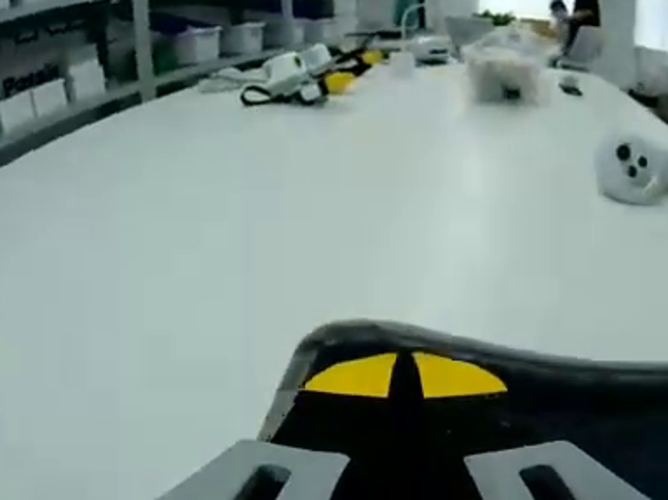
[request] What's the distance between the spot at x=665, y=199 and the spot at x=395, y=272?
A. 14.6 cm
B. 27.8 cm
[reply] B
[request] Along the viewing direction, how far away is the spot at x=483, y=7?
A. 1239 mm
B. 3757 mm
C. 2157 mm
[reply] B
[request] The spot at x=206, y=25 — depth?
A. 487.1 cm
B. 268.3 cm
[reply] B
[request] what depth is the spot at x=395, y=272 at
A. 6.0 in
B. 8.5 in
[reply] B
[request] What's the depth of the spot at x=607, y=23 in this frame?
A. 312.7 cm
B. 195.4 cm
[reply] A
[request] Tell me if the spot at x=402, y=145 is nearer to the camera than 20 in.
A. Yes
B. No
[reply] A
